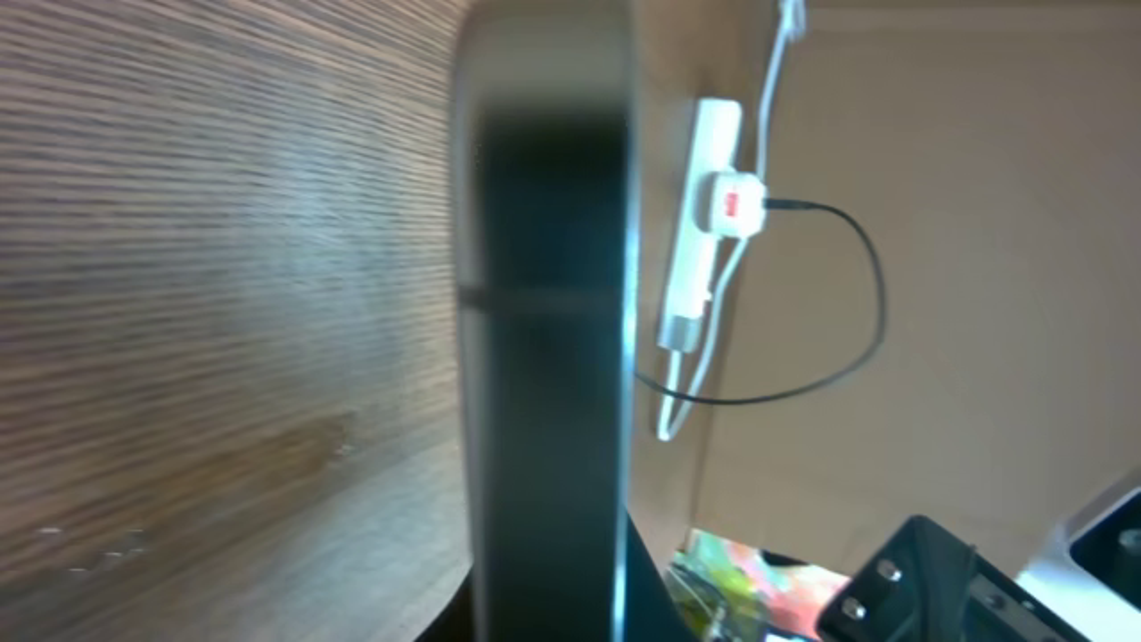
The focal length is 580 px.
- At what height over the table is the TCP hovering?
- 8.9 cm
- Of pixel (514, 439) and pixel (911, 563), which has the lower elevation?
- pixel (514, 439)
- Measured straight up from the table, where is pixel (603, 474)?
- 10.5 cm
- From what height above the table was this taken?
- 12.0 cm
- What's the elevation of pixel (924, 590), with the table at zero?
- 17.6 cm
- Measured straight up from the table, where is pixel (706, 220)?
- 2.3 cm
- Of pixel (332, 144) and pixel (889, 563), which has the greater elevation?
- pixel (889, 563)
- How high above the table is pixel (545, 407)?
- 10.0 cm
